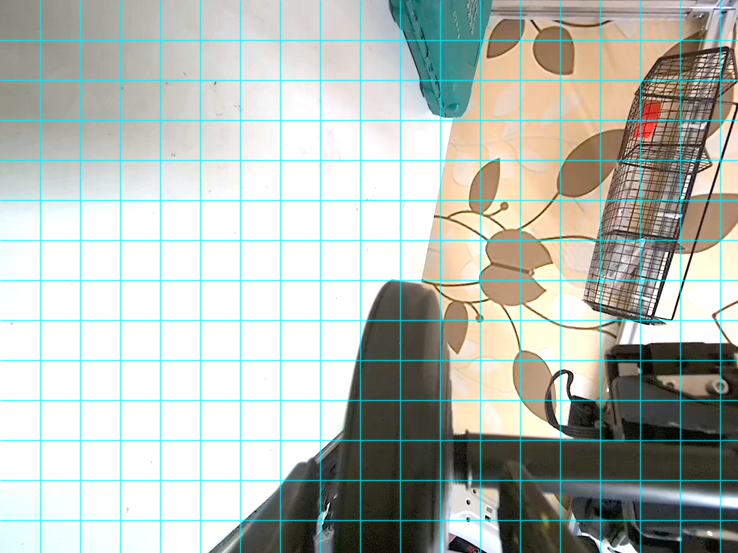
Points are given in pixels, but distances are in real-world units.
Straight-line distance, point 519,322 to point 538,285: 0.08 m.
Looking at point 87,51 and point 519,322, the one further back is point 519,322.
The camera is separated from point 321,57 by 0.29 m.
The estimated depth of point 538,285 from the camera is 0.67 m.
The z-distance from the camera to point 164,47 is 0.19 m.
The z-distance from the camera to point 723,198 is 0.53 m.
